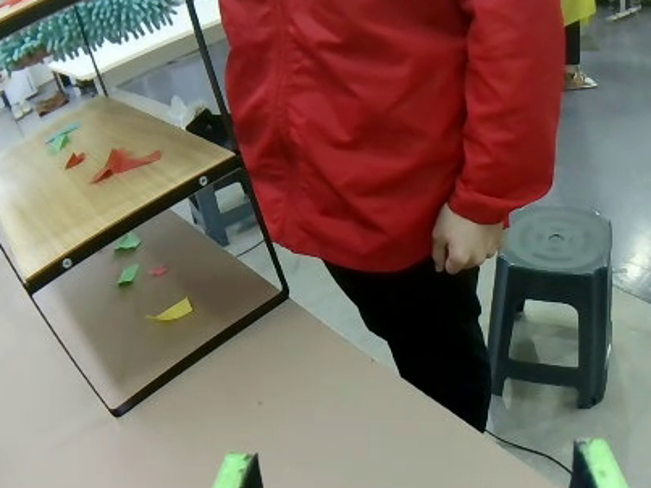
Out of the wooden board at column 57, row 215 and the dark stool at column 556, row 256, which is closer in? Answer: the wooden board
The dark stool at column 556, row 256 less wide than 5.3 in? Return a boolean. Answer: false
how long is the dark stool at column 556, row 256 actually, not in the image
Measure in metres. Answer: 0.432 m
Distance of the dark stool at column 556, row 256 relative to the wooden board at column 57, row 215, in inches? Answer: 41.6 in
